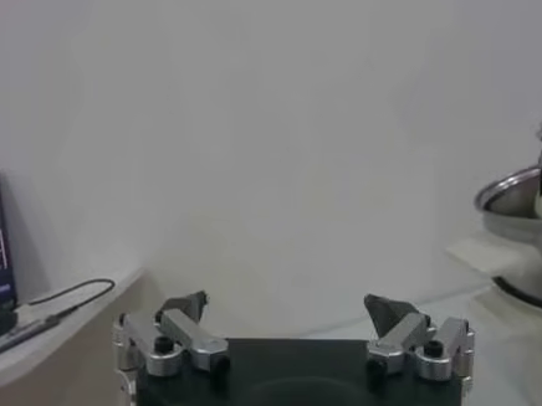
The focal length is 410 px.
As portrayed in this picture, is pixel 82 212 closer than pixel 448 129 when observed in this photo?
No

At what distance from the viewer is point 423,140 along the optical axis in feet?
2.187

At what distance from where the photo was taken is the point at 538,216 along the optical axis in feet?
1.456

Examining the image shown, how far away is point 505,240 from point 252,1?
20.98 inches

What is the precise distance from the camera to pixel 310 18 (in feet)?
2.158

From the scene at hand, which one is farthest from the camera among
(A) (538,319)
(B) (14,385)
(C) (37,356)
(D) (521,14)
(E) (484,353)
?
(B) (14,385)

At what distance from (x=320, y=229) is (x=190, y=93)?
1.042 feet

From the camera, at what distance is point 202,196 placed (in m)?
0.710

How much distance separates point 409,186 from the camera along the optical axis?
679mm

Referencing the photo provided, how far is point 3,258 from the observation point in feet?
2.297

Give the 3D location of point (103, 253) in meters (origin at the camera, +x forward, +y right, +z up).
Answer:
(0.736, -0.301, -0.091)

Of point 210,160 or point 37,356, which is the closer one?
point 37,356

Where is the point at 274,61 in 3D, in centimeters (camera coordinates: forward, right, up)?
(67.2, 0.5, 23.3)

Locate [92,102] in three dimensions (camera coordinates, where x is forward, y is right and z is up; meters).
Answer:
(0.705, -0.309, 0.174)

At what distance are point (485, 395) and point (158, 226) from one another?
0.543m

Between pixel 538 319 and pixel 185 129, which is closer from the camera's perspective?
pixel 538 319

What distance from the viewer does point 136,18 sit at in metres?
0.682

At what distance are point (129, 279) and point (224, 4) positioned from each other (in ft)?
1.594

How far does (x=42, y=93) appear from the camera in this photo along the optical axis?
0.710 meters

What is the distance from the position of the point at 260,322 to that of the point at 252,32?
49.7 centimetres

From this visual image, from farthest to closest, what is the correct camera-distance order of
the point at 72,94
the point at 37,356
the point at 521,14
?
the point at 72,94 > the point at 521,14 > the point at 37,356

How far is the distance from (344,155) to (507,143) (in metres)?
0.260

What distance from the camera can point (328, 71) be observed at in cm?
66.6
